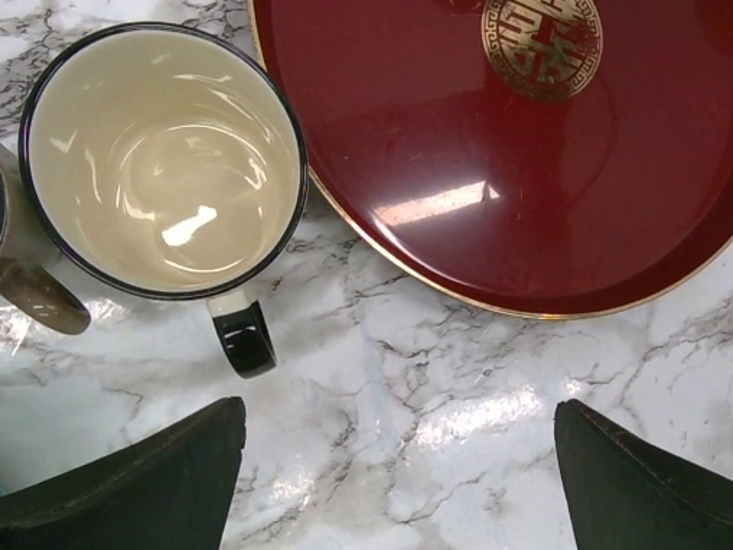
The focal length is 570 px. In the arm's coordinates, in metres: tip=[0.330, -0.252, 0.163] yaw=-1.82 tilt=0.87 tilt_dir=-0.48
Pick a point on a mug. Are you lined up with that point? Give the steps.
Mug: pixel (163, 153)
Going straight down, the gripper lands at: (336, 369)
Error right in the picture ≈ -0.078 m
Error up in the picture ≈ 0.101 m
Picture right, in the arm's axes = (cos(yaw), sin(yaw)) = (cos(-1.82), sin(-1.82)) = (-0.247, -0.969)
Picture up, in the arm's axes = (-sin(yaw), cos(yaw)) = (0.969, -0.247)
Move = error right * picture right + error up * picture up = -0.078 * (-0.247, -0.969) + 0.101 * (0.969, -0.247) = (0.117, 0.051) m
Goal = tip + move = (0.330, -0.252) + (0.117, 0.051) = (0.447, -0.201) m
Length of the move = sqrt(0.117^2 + 0.051^2) = 0.128 m
Lined up (within 0.02 m)? 0.128 >= 0.02, so no
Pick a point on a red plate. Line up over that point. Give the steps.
Red plate: pixel (551, 150)
Going straight down, the gripper lands at: (336, 369)
Error right in the picture ≈ 0.116 m
Error up in the picture ≈ 0.115 m
Picture right, in the arm's axes = (cos(yaw), sin(yaw)) = (cos(-1.82), sin(-1.82)) = (-0.247, -0.969)
Picture up, in the arm's axes = (-sin(yaw), cos(yaw)) = (0.969, -0.247)
Move = error right * picture right + error up * picture up = 0.116 * (-0.247, -0.969) + 0.115 * (0.969, -0.247) = (0.083, -0.141) m
Goal = tip + move = (0.330, -0.252) + (0.083, -0.141) = (0.413, -0.393) m
Length of the move = sqrt(0.083^2 + (-0.141)^2) = 0.164 m
Lined up before moving (within 0.02 m)? 0.164 >= 0.02, so no
